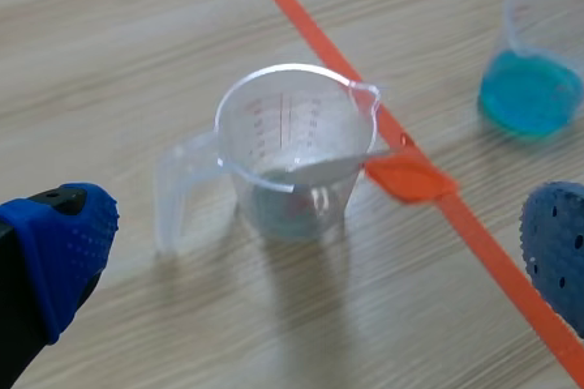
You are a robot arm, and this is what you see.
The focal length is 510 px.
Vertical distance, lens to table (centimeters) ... 31
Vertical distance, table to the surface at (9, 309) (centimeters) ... 23
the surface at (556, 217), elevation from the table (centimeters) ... 23
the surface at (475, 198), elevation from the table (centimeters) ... 0
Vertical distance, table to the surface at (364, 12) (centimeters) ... 0
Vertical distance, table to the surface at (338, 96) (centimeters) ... 8
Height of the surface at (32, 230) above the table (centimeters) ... 23
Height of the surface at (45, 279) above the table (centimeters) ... 23
